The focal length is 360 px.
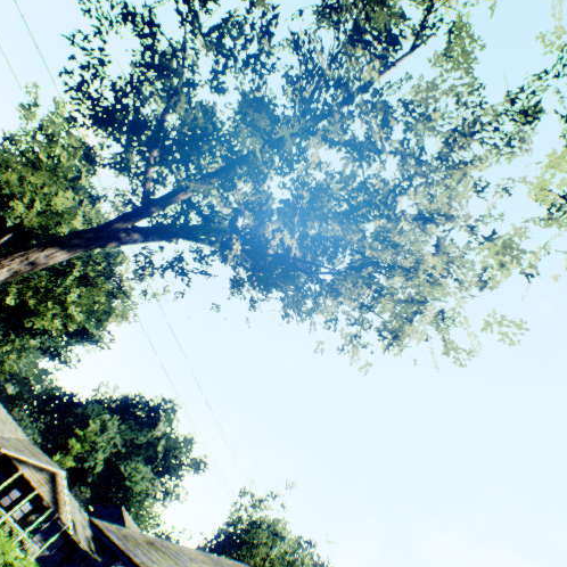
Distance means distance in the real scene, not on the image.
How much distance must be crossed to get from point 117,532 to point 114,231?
665 centimetres

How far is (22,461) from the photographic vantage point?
33.6 metres

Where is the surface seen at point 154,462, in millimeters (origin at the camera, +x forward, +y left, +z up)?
(75618, 25663, -35805)

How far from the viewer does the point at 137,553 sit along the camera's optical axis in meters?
7.64

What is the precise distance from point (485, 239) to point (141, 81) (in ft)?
25.5

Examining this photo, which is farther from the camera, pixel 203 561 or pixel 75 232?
pixel 203 561

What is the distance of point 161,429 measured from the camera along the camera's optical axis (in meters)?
75.1

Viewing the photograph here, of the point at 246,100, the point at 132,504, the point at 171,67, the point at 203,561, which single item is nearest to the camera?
the point at 171,67

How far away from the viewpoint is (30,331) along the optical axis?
208 ft

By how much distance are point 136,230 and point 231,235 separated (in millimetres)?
3465

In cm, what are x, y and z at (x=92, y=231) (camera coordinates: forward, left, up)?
(788, 398, 112)

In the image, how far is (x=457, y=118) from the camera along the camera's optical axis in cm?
1082

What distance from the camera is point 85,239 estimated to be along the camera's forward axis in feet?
25.4

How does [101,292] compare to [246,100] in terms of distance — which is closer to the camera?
[246,100]

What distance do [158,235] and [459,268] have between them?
25.8ft

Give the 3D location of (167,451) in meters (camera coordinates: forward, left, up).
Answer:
(76.70, 23.31, -34.09)

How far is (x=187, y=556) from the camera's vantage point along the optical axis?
9408mm

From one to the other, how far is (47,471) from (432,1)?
43.6 meters

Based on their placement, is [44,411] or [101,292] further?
[44,411]

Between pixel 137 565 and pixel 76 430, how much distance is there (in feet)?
205

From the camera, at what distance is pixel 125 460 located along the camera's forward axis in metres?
67.5

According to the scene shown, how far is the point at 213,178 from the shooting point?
8922 mm

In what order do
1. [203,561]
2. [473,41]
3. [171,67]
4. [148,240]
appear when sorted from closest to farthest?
1. [171,67]
2. [148,240]
3. [203,561]
4. [473,41]
